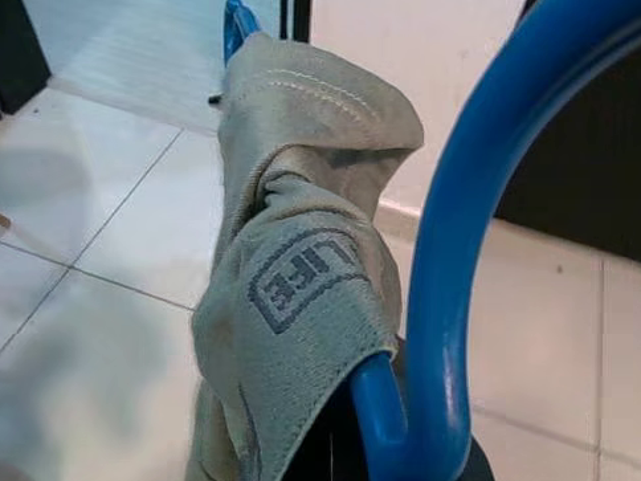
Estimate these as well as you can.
- lens-to-cloth near 290,335 distance: 9 centimeters
- the point at 431,252 vs the point at 268,142 nearer: The point at 431,252
- the cloth near 290,335 / the point at 431,252 distance: 3 centimeters
- more remote of the point at 413,11 and the point at 325,263: The point at 413,11
- farthest of the point at 80,423 and the point at 307,403: The point at 80,423
- the point at 16,437 distance from the point at 307,403: 99 centimeters
